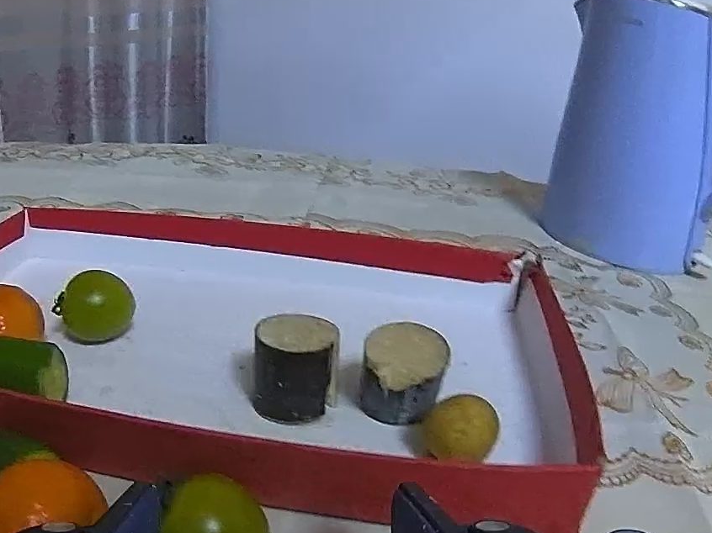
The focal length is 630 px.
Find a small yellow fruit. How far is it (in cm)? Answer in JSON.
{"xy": [461, 429], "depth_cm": 22.0}
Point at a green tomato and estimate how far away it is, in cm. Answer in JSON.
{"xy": [97, 307], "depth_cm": 28.8}
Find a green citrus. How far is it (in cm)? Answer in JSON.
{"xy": [214, 527], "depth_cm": 17.1}
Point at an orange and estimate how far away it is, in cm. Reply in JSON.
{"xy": [31, 493], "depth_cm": 15.9}
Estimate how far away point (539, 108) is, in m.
1.01
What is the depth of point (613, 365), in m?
0.31
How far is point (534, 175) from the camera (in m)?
1.07
